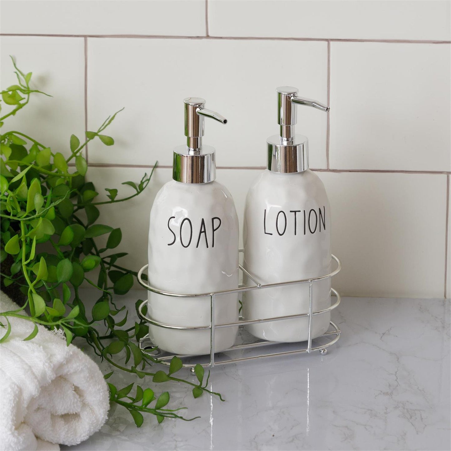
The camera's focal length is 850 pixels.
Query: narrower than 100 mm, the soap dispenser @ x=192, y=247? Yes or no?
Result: yes
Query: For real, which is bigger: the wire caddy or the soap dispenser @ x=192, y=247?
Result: the soap dispenser
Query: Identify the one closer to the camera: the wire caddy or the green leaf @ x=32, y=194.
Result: the green leaf
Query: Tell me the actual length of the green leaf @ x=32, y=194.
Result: 26 mm
